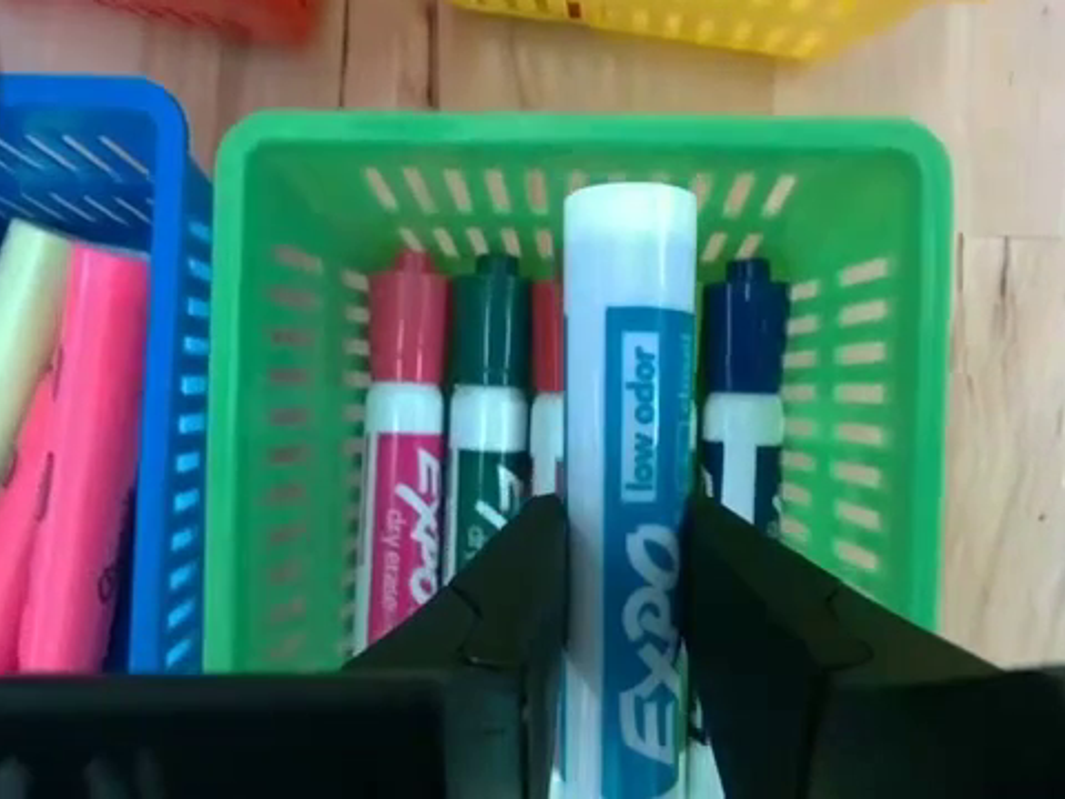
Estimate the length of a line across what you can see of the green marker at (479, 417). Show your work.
True size ≈ 1.6 cm
Edge pixels: (452, 417), (527, 419)
Apparent size = √((527 − 452)² + (419 − 417)²) = 75 px
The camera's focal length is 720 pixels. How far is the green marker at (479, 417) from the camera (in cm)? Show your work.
Depth = focal length × true size / apparent size = 720 × 1.6 / 75 = 15.4 cm
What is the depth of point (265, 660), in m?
0.126
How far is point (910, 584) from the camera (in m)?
0.108
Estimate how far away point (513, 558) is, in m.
0.082
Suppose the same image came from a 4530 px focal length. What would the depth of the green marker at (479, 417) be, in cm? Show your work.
Depth = focal length × true size / apparent size = 4530 × 1.6 / 75 = 96.6 cm
